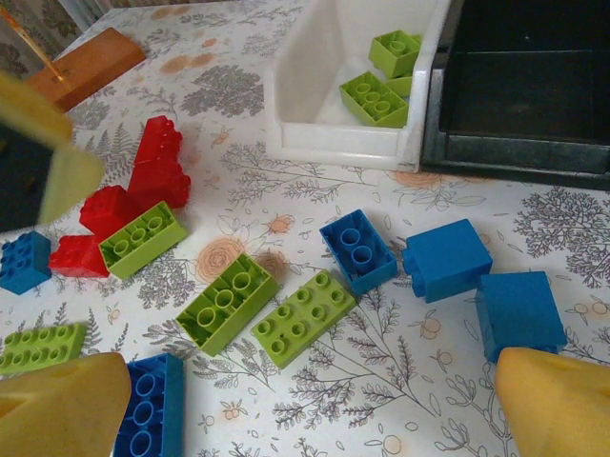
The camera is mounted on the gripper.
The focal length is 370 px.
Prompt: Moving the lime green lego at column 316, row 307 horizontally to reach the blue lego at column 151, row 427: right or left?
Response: left

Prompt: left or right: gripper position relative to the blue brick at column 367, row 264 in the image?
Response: left

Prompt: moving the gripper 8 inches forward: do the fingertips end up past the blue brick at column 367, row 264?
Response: yes

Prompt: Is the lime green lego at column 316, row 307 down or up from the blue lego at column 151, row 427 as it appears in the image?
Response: up

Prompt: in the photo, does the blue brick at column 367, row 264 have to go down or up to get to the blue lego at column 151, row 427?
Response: down

